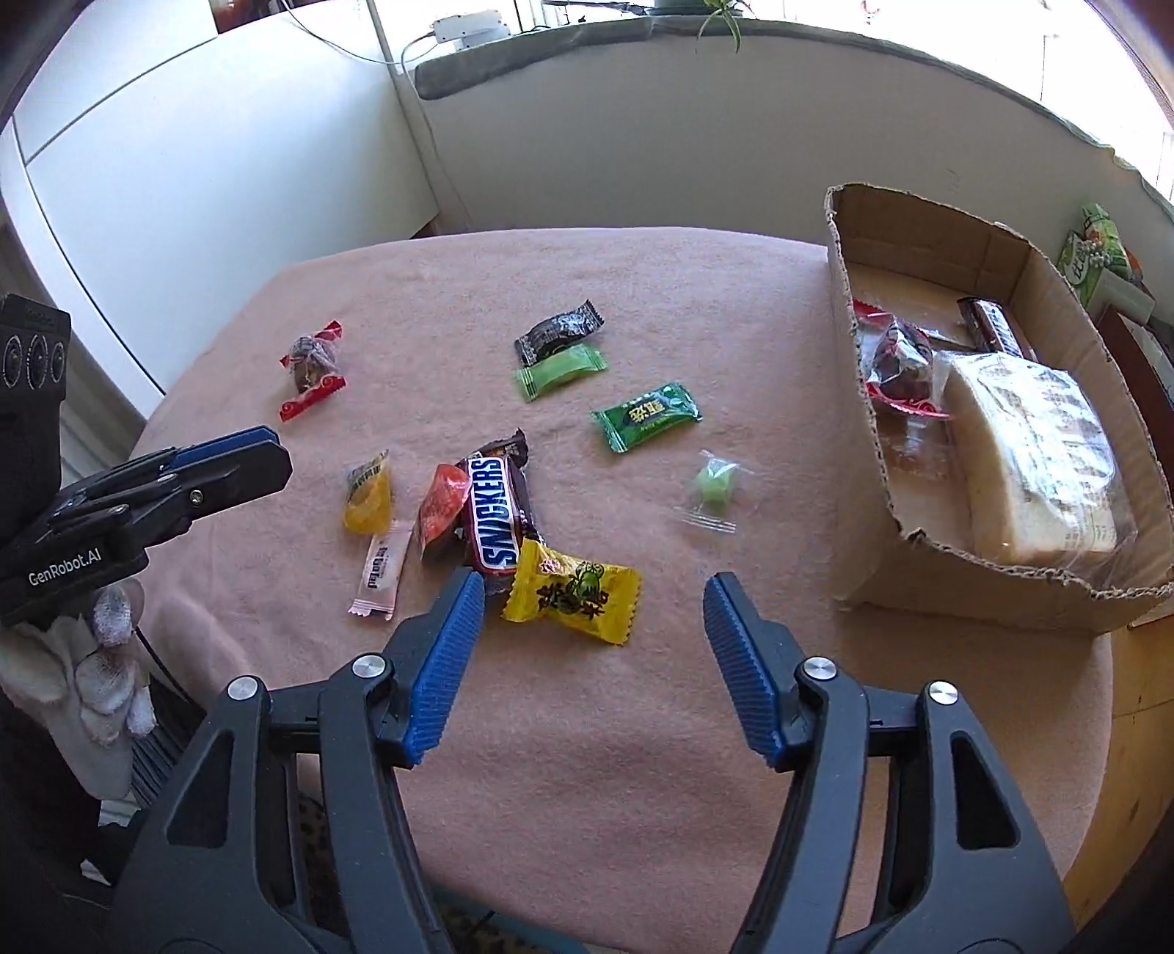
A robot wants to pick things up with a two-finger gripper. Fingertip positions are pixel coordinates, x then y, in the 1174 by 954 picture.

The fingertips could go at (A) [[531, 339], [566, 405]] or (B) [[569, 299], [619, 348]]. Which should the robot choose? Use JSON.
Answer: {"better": "B", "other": "slips"}

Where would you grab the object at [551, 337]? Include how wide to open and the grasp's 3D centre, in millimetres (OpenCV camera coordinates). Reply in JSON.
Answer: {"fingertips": [[571, 306], [599, 345]], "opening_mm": 46, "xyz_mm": [-3, -81, 256]}

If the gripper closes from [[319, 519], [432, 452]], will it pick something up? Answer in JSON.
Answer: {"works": true}

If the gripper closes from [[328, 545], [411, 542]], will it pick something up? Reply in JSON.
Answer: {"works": false, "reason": "slips"}

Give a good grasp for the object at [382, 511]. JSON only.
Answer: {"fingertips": [[338, 504], [420, 495]]}

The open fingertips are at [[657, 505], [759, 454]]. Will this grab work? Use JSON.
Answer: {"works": false, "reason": "blocked"}

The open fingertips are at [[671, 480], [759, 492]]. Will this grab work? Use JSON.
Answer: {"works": true}

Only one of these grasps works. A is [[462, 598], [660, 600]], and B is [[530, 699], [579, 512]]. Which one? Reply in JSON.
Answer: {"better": "B", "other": "slips"}

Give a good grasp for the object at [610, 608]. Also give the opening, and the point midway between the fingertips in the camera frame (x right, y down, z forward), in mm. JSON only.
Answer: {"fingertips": [[536, 680], [574, 528]], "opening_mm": 60, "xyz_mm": [-12, 49, 157]}

